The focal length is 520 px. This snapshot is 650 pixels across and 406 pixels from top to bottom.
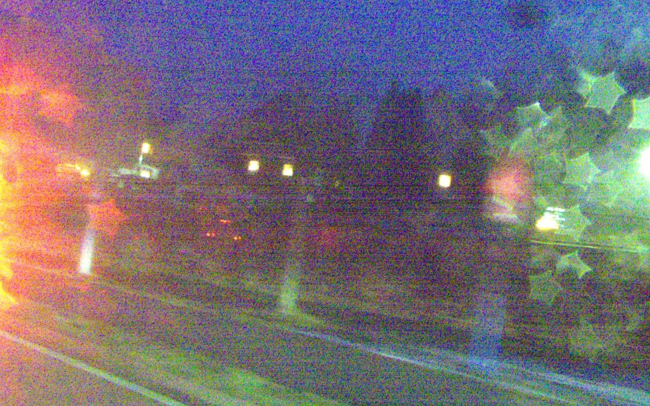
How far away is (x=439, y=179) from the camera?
140ft

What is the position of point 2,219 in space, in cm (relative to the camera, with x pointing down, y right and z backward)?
(74, -1337, -2378)

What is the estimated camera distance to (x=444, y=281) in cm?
1589

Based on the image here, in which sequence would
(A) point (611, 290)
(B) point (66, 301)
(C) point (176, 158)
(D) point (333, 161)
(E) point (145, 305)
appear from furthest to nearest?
(C) point (176, 158) → (A) point (611, 290) → (D) point (333, 161) → (E) point (145, 305) → (B) point (66, 301)

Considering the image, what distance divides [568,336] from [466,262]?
365 centimetres

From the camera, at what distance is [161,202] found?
21146mm

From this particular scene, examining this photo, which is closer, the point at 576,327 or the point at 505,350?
the point at 505,350

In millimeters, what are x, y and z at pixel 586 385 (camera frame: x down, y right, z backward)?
(2989, 4464, -8291)

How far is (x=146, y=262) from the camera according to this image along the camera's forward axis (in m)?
20.6

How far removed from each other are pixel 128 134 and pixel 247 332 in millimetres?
7857

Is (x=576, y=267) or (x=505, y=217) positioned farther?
(x=576, y=267)

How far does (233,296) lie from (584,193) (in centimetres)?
3134

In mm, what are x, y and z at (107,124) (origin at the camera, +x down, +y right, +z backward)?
(-1794, -5218, -13756)

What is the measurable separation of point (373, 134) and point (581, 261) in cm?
783

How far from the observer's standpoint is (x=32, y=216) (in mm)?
23120

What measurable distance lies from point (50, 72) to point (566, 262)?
545 inches

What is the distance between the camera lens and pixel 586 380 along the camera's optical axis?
28.7 ft

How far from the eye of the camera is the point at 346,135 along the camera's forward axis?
11.1 metres

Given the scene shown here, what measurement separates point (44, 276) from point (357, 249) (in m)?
8.85

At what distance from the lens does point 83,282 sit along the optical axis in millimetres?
12111

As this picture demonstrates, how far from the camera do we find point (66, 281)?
12006mm

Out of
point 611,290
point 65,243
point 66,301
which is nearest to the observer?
point 66,301
